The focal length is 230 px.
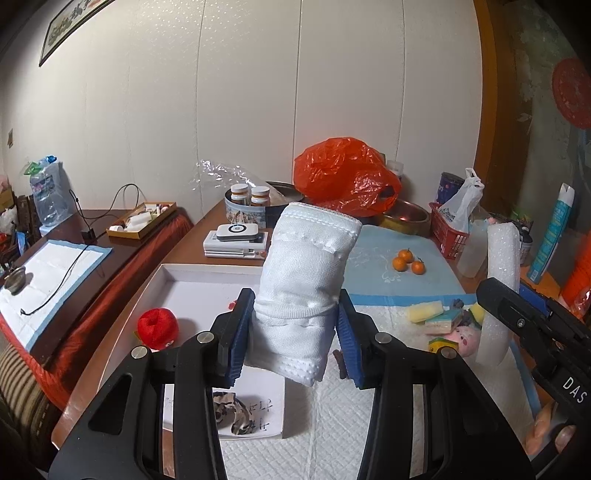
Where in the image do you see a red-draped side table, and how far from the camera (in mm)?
(109, 266), 550 mm

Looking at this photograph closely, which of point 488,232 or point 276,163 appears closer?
point 488,232

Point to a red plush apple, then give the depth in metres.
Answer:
(158, 329), 0.271 metres

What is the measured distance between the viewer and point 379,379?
6.2cm

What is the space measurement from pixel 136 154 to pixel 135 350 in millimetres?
1119

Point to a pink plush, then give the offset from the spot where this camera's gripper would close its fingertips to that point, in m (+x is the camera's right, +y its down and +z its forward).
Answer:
[465,340], offset (0.283, 0.127, 0.134)

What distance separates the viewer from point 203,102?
2.346ft

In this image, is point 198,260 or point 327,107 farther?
point 327,107

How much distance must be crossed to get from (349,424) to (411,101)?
943 mm

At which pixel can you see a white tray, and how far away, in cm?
[207, 273], 42.8 cm

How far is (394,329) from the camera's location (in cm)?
35.0

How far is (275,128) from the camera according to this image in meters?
0.759

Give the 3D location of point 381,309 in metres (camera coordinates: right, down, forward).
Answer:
(0.168, 0.129, 0.393)

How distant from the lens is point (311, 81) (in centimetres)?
65.7

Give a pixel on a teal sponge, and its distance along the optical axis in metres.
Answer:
[443,321], 0.290 metres

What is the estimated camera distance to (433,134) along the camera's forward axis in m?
0.693

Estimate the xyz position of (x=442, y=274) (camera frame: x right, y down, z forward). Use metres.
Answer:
(0.384, 0.084, 0.487)

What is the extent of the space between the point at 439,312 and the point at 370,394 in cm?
18.2

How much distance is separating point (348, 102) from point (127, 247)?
3.072 feet

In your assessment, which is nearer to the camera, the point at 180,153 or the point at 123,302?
the point at 123,302

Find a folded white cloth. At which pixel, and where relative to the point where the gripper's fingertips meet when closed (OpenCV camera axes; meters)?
[307, 281], offset (0.006, -0.018, -0.035)

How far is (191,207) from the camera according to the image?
3.118 feet

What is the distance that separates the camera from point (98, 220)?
834 millimetres
